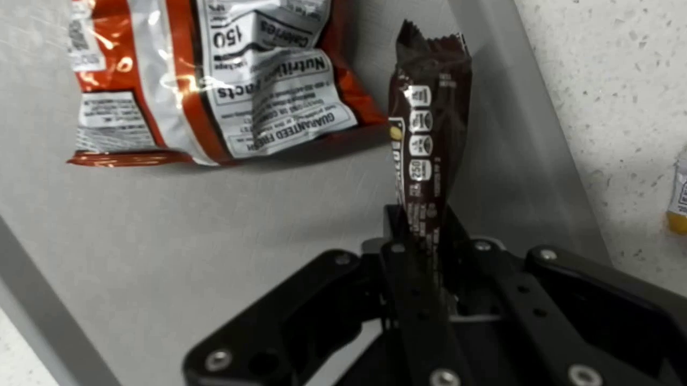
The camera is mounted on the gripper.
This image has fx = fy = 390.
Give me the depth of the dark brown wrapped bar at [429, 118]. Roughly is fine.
The camera is 0.13 meters from the dark brown wrapped bar at [429, 118].

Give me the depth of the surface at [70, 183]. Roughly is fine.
The camera is 0.21 meters from the surface at [70, 183].

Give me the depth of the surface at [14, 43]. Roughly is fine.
The camera is 0.20 meters from the surface at [14, 43].

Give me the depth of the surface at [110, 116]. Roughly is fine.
The camera is 0.14 meters from the surface at [110, 116].

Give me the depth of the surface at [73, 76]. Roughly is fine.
The camera is 0.20 meters from the surface at [73, 76].

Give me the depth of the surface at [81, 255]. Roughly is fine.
The camera is 0.23 meters from the surface at [81, 255].

